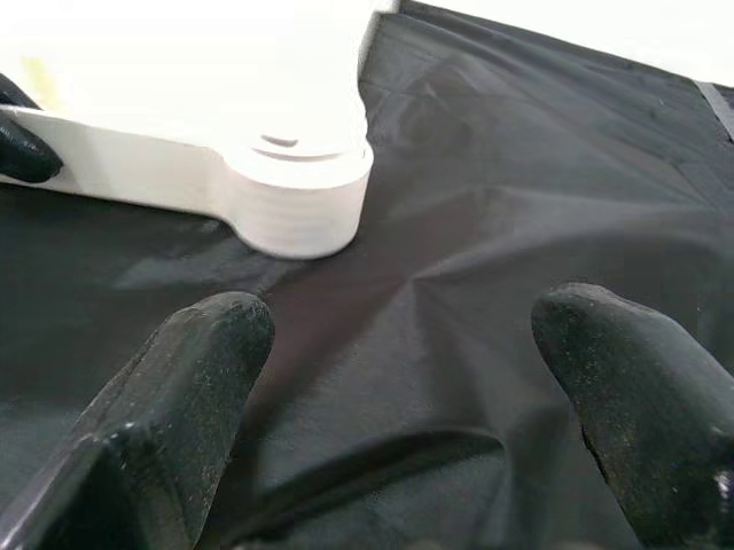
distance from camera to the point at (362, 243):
215mm
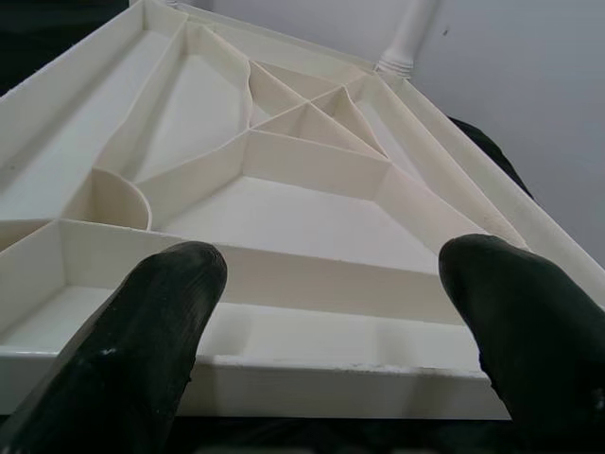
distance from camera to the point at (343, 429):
125mm
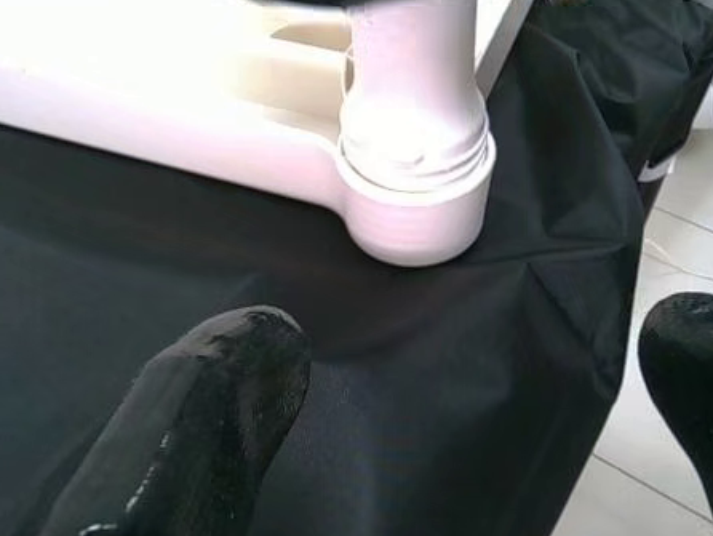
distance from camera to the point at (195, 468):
65mm
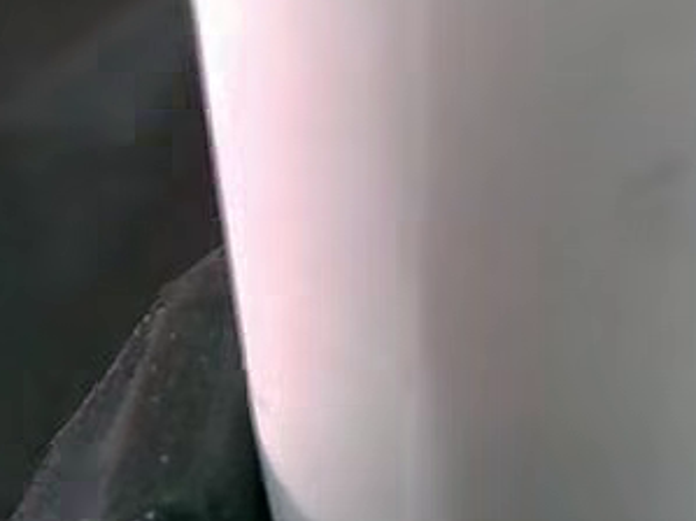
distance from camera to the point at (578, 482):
54mm
